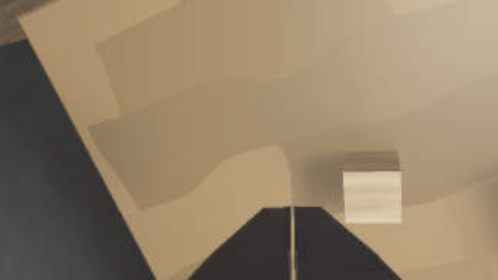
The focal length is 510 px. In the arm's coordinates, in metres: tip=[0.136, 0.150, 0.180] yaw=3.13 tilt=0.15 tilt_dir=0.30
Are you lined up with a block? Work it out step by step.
Block: at (373, 187)
Where the gripper would land: (323, 112)
Error right in the picture ≈ 0.027 m
Error up in the picture ≈ -0.030 m
Picture right, in the arm's axes = (cos(yaw), sin(yaw)) = (cos(3.13), sin(3.13)) = (-1.000, 0.012)
Picture up, in the arm's axes = (-sin(yaw), cos(yaw)) = (-0.012, -1.000)
Move = error right × picture right + error up × picture up = 0.027 × (-1.000, 0.012) + (-0.030) × (-0.012, -1.000) = (-0.027, 0.030) m
New position = tip + move = (0.136, 0.150) + (-0.027, 0.030) = (0.109, 0.180) m
Distance to move = √((-0.027)² + 0.030²) = 0.040 m
Lined up (within 0.02 m)? 0.040 ≥ 0.02, so no
